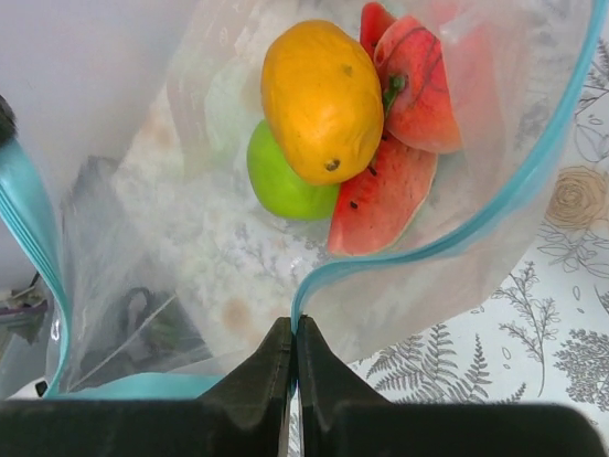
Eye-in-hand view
Q: How much jaw opening does the smooth yellow mango require?
[A] 56 mm [B] 116 mm
A: A
Q: What's the range from the camera to the smooth yellow mango?
[A] 193 mm [B] 121 mm [C] 493 mm [D] 309 mm
A: A
